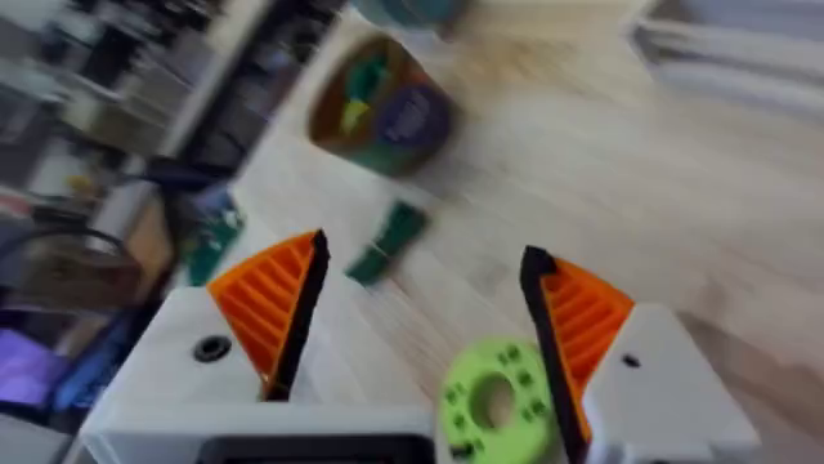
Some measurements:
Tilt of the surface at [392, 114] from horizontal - 82°
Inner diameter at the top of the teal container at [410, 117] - 5 inches
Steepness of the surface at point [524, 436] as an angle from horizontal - 2°
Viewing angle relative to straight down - 53°
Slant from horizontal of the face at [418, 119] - 84°
